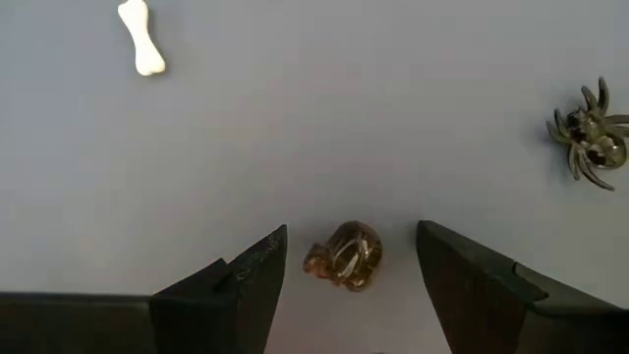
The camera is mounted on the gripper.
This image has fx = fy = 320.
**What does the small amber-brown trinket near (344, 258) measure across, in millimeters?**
18 mm.

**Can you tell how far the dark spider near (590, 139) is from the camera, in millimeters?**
102 mm.

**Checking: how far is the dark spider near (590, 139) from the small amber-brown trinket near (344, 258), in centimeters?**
8.9 cm.

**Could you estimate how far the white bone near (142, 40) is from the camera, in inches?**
4.1 in.

